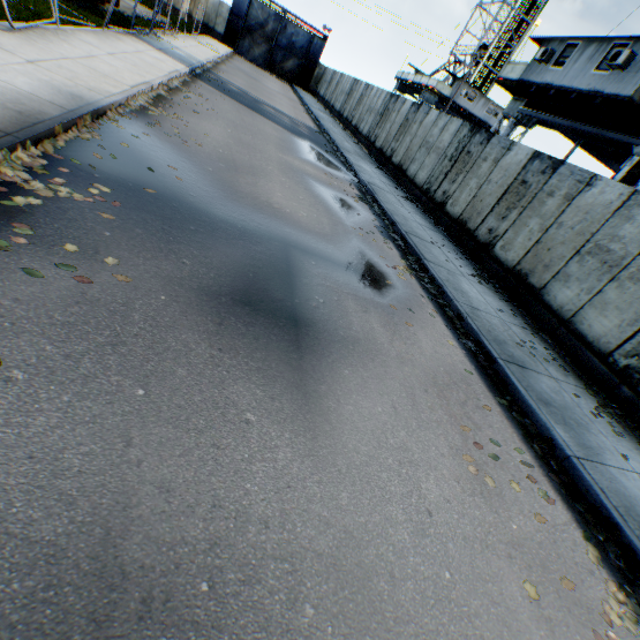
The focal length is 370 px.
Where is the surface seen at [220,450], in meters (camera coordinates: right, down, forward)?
(-0.76, 1.00, 2.79)

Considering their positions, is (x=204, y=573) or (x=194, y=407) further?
(x=194, y=407)

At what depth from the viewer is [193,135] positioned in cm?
911

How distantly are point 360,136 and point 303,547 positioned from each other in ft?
90.6

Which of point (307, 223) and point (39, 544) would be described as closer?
point (39, 544)

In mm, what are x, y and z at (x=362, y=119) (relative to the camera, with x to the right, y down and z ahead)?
(3020, -14340, 26796)

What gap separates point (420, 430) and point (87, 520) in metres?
3.25

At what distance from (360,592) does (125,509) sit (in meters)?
1.64

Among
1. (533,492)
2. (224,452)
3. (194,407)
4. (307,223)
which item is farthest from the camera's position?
(307,223)

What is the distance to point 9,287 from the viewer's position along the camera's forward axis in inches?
119

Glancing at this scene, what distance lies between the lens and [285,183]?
9.61m

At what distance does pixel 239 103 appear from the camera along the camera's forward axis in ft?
53.9

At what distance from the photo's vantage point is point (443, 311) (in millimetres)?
7632

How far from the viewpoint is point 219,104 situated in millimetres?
14037

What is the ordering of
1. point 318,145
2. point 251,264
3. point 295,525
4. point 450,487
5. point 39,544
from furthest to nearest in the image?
point 318,145 > point 251,264 > point 450,487 > point 295,525 > point 39,544

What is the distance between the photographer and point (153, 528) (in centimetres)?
217

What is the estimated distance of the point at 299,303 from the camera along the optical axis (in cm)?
511

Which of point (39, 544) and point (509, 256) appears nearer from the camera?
point (39, 544)

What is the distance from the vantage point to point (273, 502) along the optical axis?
267 cm

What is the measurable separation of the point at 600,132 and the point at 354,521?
1873 cm

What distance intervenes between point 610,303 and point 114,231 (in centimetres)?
935

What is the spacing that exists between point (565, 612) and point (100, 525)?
148 inches

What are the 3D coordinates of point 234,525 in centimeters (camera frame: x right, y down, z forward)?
(-57, 137, 241)
